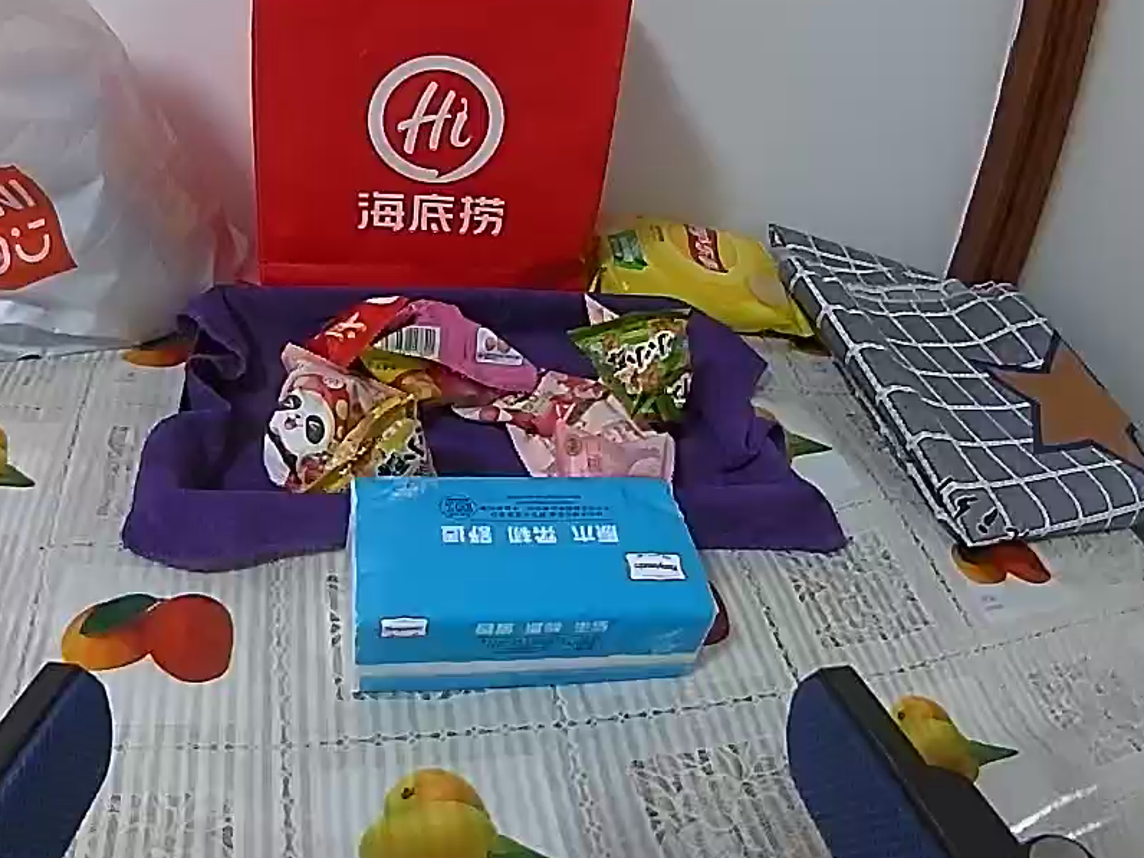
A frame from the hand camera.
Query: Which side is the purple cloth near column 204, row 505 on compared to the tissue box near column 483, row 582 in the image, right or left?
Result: left
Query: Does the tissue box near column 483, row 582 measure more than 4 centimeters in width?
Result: yes
